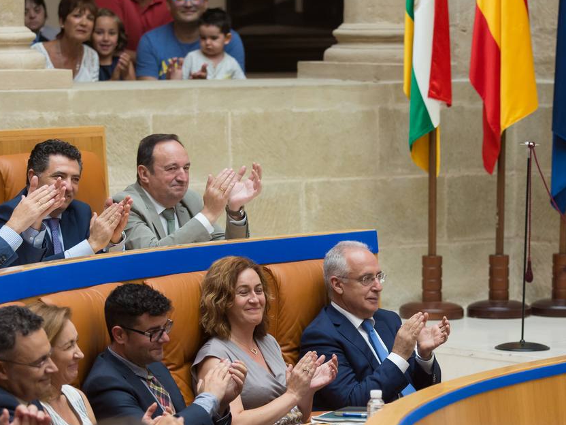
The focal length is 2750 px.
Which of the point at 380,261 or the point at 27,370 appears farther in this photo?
the point at 380,261

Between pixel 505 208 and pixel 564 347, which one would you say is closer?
pixel 564 347

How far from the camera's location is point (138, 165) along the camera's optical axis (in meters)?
10.9

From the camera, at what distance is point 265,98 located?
1438 centimetres

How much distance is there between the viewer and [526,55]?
47.6ft

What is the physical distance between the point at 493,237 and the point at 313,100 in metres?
1.93

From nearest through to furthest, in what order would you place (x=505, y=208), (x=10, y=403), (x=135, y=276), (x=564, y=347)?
(x=10, y=403)
(x=135, y=276)
(x=564, y=347)
(x=505, y=208)

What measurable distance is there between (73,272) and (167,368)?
441 mm

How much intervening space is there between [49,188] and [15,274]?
1.26 meters

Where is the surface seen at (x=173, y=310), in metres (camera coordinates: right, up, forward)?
(-0.36, -0.32, 9.02)

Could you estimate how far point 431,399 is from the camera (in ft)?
24.6

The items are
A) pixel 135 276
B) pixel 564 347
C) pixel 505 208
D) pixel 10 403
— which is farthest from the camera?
pixel 505 208

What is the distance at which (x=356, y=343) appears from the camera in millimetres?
9861

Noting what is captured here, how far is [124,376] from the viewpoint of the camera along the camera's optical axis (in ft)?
26.5

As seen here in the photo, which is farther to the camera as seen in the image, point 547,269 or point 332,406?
point 547,269

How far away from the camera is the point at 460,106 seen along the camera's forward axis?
15611 mm

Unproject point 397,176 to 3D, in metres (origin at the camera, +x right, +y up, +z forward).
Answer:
(0.64, 0.20, 15.42)

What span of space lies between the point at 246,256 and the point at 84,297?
1660 mm

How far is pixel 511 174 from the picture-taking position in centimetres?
1601

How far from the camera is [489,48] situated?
47.3 ft

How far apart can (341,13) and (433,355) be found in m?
12.3

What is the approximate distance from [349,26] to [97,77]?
193 cm

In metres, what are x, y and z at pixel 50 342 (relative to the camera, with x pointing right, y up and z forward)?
(-0.60, -0.34, 7.13)
